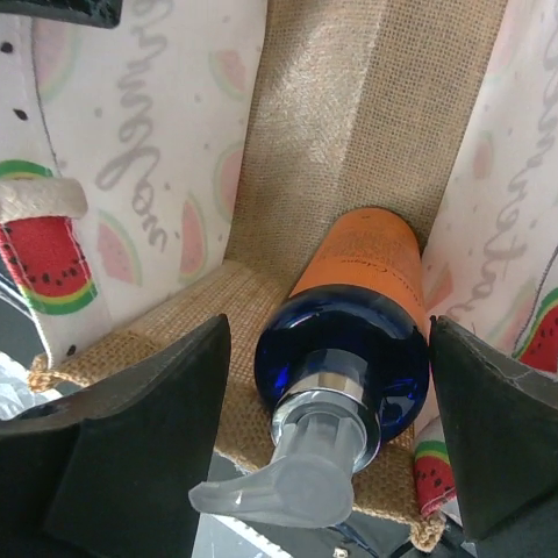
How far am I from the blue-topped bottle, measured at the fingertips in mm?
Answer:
26 millimetres.
